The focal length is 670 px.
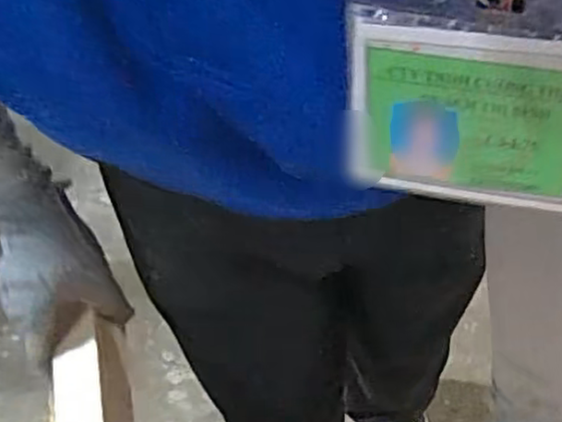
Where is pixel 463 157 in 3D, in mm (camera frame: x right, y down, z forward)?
(69, -21, 245)

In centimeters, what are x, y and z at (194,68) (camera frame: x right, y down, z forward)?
(-2.9, -5.4, 28.6)

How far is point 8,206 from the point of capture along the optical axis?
51.3 cm

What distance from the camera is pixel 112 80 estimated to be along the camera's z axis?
0.990 feet

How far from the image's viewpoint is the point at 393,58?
0.234 m

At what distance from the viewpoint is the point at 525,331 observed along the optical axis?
38.6 cm

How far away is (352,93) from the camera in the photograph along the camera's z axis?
0.247 meters

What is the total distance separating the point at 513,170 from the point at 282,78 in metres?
0.096

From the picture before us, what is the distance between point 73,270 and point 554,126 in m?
0.389

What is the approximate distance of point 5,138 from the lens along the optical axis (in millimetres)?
505

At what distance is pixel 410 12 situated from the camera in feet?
0.729

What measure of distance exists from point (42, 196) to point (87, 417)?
6.09 inches

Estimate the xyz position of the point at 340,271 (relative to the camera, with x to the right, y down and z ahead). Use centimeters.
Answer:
(5.6, 5.3, 59.3)

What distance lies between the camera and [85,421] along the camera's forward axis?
1.640 feet

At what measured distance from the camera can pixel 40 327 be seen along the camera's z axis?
52.1 centimetres
